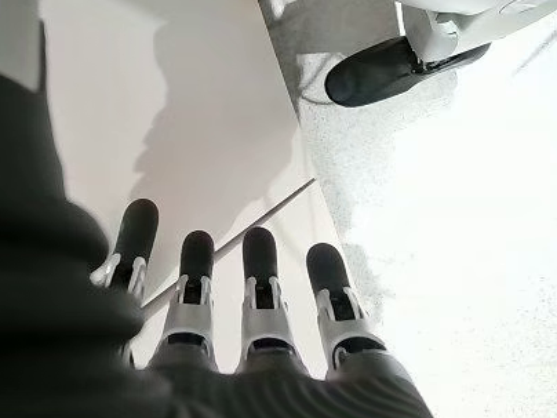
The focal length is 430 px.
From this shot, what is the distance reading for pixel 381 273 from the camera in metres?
0.621

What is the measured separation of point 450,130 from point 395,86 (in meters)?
0.088

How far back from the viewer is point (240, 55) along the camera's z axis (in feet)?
1.215

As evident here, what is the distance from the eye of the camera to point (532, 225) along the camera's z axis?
22.41 inches

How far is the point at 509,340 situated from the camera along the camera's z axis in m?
0.604

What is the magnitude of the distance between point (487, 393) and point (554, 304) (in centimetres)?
13.8

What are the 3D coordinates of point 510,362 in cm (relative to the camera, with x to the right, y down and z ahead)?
(27.1, 17.8, 60.9)

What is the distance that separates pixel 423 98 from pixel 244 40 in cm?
26.5

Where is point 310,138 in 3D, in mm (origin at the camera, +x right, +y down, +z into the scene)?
(43, -97, 597)

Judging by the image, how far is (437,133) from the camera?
0.568 meters

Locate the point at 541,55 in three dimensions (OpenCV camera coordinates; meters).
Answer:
(0.284, -0.172, 0.523)

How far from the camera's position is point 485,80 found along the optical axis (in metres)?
0.542

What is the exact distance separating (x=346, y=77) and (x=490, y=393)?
427 millimetres

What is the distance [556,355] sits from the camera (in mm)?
597

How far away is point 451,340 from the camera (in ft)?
2.029

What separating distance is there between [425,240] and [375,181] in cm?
9.4

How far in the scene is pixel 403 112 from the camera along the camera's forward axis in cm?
57.1

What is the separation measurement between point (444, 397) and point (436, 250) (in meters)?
0.190
